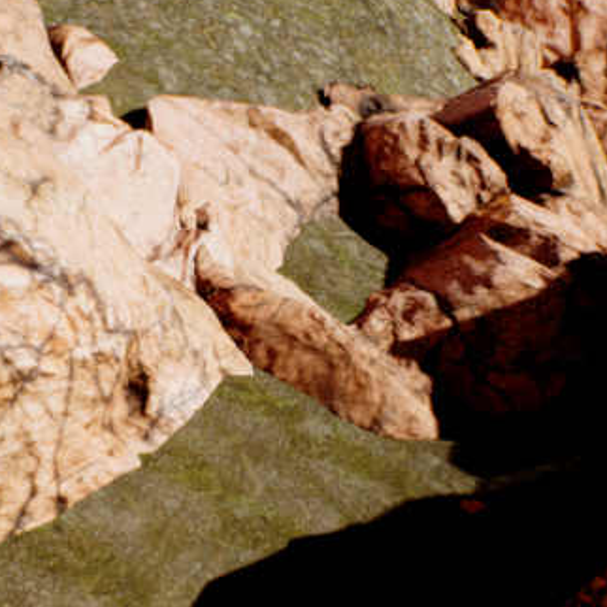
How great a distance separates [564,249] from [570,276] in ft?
5.32

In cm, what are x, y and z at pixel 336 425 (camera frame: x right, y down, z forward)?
(80, 322, 1585)

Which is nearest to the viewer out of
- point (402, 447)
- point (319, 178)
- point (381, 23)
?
point (402, 447)

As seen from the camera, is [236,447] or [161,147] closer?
[236,447]

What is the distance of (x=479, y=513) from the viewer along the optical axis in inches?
550

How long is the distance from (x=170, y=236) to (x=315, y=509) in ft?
29.7

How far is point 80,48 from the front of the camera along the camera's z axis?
23746 millimetres

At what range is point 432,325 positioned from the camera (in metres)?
19.6

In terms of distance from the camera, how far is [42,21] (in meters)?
25.5

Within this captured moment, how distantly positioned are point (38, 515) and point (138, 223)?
883 cm

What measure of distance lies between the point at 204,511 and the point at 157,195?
931cm

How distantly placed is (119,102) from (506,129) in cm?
1586

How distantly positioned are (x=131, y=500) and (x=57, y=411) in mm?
2681

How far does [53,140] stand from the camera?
15258 millimetres

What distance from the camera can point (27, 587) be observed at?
1032 centimetres

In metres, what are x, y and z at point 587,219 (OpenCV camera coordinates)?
(11.65, -3.42, 26.46)

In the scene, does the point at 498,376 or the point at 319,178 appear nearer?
the point at 498,376

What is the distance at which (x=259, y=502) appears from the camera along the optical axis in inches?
525

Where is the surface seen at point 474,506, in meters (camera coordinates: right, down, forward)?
(3.87, 4.72, 14.23)

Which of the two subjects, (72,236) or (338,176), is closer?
(72,236)

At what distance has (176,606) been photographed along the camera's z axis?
1087 cm

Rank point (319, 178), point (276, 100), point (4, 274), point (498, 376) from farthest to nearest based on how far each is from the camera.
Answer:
point (276, 100), point (319, 178), point (498, 376), point (4, 274)

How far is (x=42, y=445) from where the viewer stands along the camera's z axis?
10955 mm
